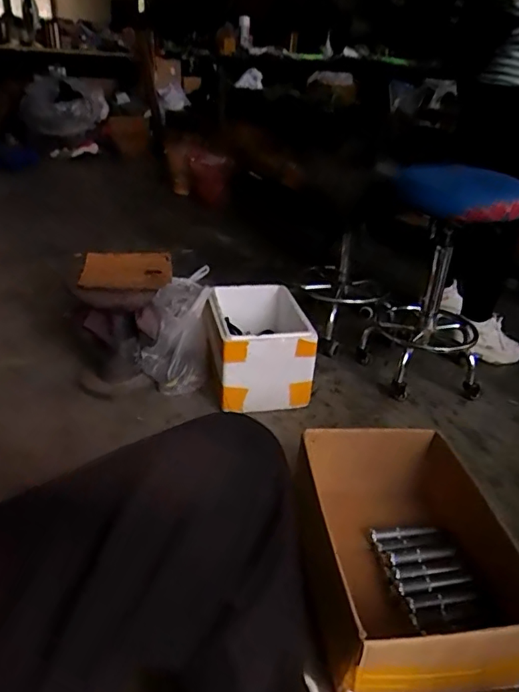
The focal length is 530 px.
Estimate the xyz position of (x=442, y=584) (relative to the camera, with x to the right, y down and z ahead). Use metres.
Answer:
(0.296, 0.386, 0.854)

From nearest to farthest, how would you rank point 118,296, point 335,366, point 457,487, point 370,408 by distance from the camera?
point 457,487
point 118,296
point 370,408
point 335,366

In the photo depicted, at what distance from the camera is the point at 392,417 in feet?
4.508

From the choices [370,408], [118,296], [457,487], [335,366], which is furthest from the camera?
[335,366]

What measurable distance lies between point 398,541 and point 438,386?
2.139 feet

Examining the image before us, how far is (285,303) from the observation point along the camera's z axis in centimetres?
142.0

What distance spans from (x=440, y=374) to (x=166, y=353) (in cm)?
79.0

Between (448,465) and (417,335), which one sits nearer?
(448,465)

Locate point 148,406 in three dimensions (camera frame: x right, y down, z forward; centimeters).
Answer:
(-28.1, 15.3, 133.7)

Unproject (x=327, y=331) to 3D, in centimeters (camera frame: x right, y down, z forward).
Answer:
(20.4, -4.5, 157.8)

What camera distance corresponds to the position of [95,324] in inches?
49.82

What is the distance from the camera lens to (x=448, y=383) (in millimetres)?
1519

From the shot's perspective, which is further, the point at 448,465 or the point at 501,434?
the point at 501,434

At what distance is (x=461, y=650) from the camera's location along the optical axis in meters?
0.674

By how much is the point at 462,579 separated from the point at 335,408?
56.4cm

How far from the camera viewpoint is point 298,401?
4.320ft

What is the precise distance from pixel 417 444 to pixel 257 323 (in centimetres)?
59.3

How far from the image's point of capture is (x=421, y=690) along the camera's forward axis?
2.264 feet

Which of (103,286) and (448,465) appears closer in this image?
(448,465)

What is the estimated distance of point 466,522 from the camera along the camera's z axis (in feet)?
3.023

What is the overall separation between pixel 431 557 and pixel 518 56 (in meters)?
1.312

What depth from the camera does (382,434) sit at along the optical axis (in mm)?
1034

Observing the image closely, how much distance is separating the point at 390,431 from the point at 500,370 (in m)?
0.806
